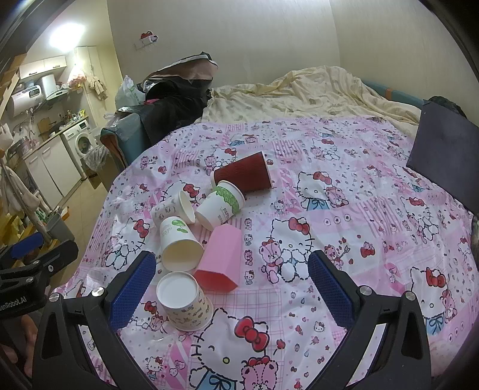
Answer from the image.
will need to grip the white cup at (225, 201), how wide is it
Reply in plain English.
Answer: 5.9 cm wide.
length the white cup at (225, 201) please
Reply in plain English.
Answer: Maybe 9.4 cm.
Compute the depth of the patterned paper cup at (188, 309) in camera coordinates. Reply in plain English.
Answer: Its depth is about 18.2 cm.
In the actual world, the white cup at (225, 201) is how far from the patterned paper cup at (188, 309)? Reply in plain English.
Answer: The distance is about 20.2 cm.
